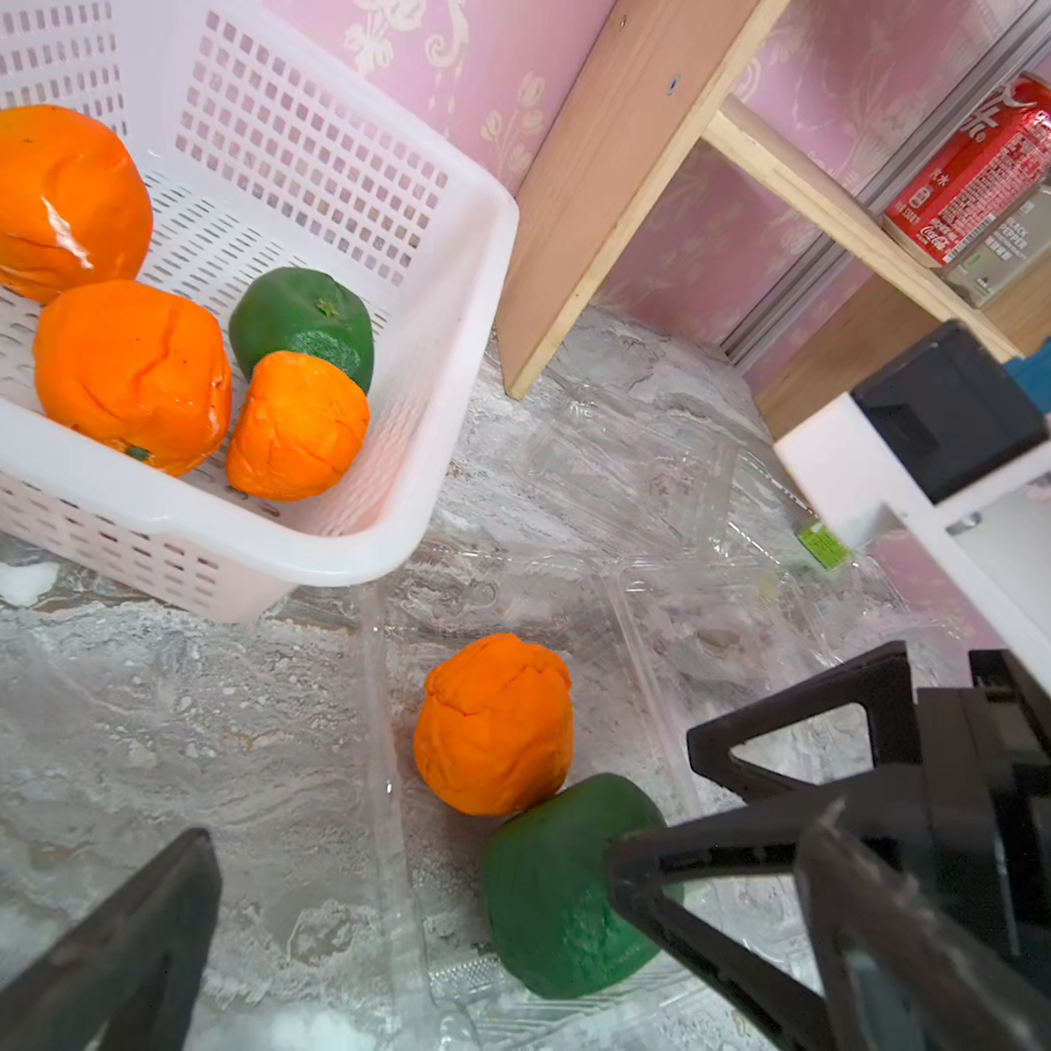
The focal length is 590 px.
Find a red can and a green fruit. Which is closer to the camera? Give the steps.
Red can: at (1017, 133), depth ≈ 41.3 cm
Green fruit: at (299, 312), depth ≈ 28.5 cm
Compare the depths: 28.5 < 41.3
Closer: green fruit
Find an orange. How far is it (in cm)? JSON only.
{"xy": [129, 348], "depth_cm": 21.1}
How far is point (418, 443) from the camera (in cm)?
20.8
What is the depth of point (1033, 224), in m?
0.462
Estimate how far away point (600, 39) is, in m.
0.462
